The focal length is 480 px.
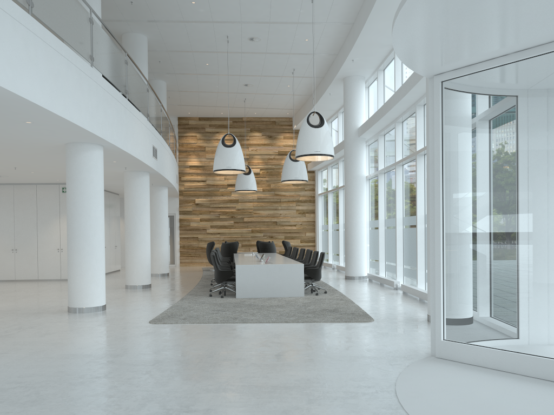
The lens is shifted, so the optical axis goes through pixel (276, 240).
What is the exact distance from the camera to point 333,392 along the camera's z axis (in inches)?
166

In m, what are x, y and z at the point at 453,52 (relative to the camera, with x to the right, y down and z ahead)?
(1.70, -1.81, 4.60)

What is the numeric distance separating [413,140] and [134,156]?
637cm

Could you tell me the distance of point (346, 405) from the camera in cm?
388

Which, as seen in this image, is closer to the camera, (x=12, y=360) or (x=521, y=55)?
(x=521, y=55)

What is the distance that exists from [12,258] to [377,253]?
37.4 ft

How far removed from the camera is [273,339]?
6.38 m

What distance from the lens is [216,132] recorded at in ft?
70.8

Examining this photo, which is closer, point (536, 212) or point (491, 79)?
point (536, 212)

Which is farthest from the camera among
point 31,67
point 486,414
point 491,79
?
point 31,67

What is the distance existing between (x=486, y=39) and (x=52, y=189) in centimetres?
1408

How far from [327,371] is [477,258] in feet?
6.40

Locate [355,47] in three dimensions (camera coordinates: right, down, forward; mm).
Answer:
(1992, -4935, 12228)

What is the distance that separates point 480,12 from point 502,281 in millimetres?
2512

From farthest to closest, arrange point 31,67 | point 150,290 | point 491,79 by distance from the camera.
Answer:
point 150,290 → point 31,67 → point 491,79

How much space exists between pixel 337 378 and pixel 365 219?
1046 centimetres

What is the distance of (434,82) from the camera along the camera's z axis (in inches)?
208

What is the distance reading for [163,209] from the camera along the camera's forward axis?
16.4m

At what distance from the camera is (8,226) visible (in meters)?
15.1

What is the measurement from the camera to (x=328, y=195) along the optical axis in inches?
789

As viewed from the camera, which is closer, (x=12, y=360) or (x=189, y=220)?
(x=12, y=360)

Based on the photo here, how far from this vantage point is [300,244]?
21832 mm

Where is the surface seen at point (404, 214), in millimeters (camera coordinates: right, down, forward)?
(3206, -666, 12072)
